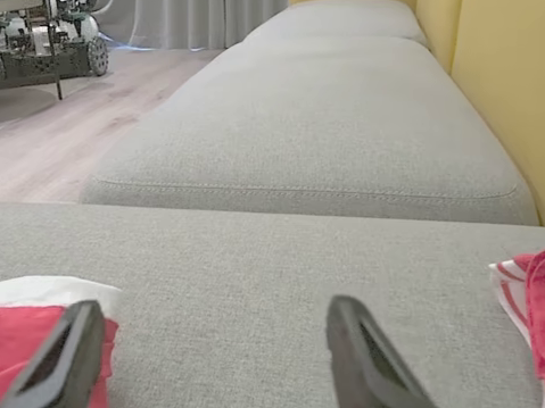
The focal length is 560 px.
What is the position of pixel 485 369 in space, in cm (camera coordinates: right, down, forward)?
(10.6, 8.4, 28.8)

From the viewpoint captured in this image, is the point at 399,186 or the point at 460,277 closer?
the point at 460,277

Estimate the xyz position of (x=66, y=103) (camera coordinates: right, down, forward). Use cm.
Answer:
(-93.4, -45.6, 251.9)

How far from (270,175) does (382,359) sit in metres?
0.586

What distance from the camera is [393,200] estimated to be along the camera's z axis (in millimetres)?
648

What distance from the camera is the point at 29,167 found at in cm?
172.7

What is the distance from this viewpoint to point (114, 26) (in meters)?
4.010

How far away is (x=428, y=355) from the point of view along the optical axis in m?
0.298

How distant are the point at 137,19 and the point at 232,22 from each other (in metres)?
0.679

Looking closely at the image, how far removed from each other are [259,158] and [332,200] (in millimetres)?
110

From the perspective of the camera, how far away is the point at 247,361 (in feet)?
0.952

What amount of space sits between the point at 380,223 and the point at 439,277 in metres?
0.106

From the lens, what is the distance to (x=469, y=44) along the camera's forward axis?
52.37 inches

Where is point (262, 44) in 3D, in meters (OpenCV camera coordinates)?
(-0.030, -0.405, 1.497)

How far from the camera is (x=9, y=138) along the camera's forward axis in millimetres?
2039

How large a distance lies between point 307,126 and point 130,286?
46.4 cm

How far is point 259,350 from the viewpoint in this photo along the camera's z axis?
29.9 centimetres

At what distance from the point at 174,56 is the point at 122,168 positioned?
3.113 metres

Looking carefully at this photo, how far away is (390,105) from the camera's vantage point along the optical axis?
0.871 m

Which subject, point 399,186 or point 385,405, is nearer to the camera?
point 385,405

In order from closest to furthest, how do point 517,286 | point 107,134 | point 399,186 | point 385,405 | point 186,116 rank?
point 385,405
point 517,286
point 399,186
point 186,116
point 107,134

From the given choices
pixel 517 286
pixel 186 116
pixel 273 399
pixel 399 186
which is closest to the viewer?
pixel 273 399

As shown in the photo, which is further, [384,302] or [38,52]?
[38,52]
